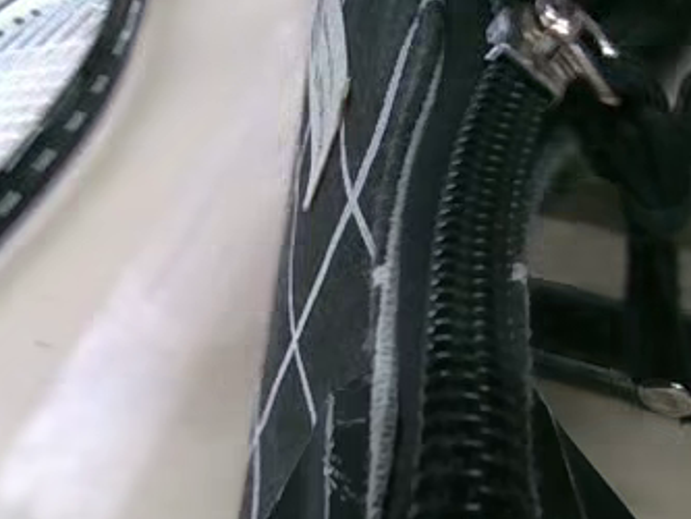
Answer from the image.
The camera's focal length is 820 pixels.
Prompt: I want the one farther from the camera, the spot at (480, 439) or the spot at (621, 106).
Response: The spot at (621, 106)

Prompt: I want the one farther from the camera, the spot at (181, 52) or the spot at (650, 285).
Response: The spot at (181, 52)

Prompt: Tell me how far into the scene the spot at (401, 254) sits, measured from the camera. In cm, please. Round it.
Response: 7 centimeters

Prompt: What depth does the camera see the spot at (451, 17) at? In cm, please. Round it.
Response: 9 centimeters

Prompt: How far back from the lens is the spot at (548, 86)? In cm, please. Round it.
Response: 8 centimeters

